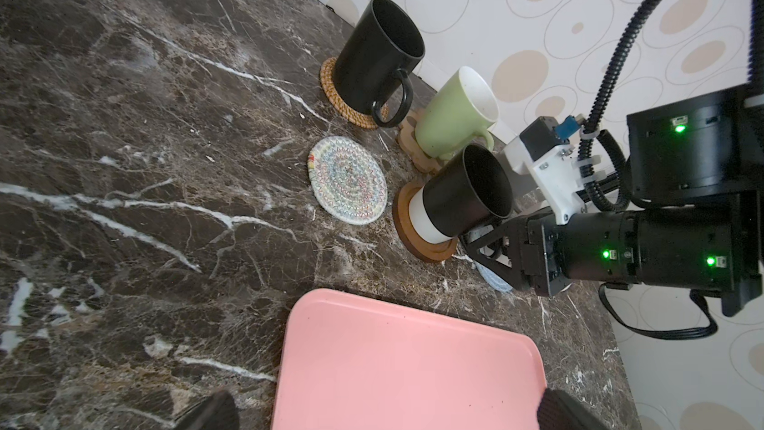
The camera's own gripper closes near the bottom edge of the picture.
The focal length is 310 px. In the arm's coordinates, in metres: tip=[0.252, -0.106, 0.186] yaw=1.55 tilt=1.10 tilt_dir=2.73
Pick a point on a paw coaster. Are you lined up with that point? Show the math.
Paw coaster: pixel (409, 140)
Going straight down, the gripper lands at: (237, 416)
Error right in the image ≈ 0.167 m
Error up in the image ≈ 0.336 m
Image right, in the arm's axes = (cos(yaw), sin(yaw)) = (cos(1.55), sin(1.55)) = (0.021, 1.000)
Image up, in the arm's axes = (-sin(yaw), cos(yaw)) = (-1.000, 0.021)
Move = error right × image right + error up × image up = 0.167 × (0.021, 1.000) + 0.336 × (-1.000, 0.021) = (-0.332, 0.174) m
New position = tip + move = (0.252, -0.106) + (-0.332, 0.174) = (-0.080, 0.068) m
Length of the move = √((-0.332)² + 0.174²) = 0.375 m
Lined up (within 0.02 m)? 0.375 ≥ 0.02, so no
